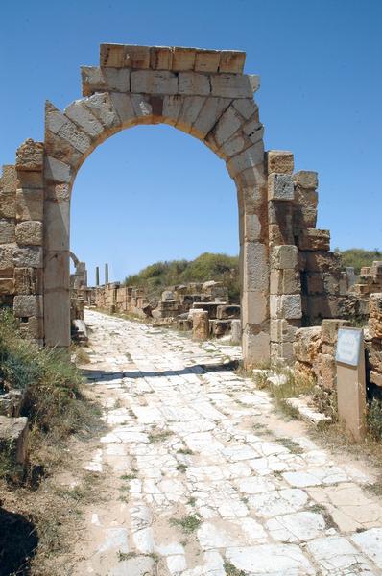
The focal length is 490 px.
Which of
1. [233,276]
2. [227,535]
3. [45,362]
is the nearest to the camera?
[227,535]

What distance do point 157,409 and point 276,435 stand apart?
5.63ft

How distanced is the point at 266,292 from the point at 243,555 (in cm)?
576

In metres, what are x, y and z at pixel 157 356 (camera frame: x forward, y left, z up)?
(10.44, 0.70, -1.46)

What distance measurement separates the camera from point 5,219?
7656 millimetres

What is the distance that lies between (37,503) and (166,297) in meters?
17.1

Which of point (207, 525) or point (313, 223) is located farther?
point (313, 223)

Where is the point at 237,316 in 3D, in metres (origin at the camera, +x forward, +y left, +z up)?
(14.41, -1.37, -0.83)

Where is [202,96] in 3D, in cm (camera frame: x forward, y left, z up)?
(823, -20, 322)

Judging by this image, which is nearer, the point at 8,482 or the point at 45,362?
the point at 8,482

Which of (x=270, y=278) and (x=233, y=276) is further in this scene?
(x=233, y=276)

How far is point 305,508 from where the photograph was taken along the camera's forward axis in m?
3.49

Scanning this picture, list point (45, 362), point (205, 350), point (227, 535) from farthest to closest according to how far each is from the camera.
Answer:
point (205, 350) → point (45, 362) → point (227, 535)

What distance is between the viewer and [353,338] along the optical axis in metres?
4.66

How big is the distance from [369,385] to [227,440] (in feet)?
4.95

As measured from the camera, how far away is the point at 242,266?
28.3 ft

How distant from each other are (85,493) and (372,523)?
2049 mm

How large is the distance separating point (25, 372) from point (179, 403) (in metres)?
2.20

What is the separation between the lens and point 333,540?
10.0 feet

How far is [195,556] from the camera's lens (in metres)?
2.95

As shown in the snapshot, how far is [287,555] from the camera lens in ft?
9.61

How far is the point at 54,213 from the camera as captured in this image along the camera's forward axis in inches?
304

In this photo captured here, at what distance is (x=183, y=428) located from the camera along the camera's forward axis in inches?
214
